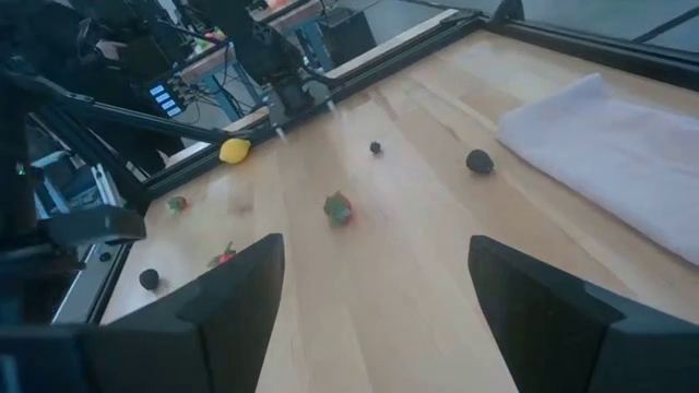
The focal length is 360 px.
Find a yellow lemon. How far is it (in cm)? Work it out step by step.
Location: (236, 146)
Edges: (220, 151), (248, 151)
Apparent span = 248 - 220 = 28 px
Actual span ≈ 5.0 cm
Distance = focal length · actual span / apparent span = 360 · 5.0 / 28 = 64.3 cm
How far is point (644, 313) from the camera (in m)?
0.063
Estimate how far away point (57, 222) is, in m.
0.226
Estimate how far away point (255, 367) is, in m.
0.082
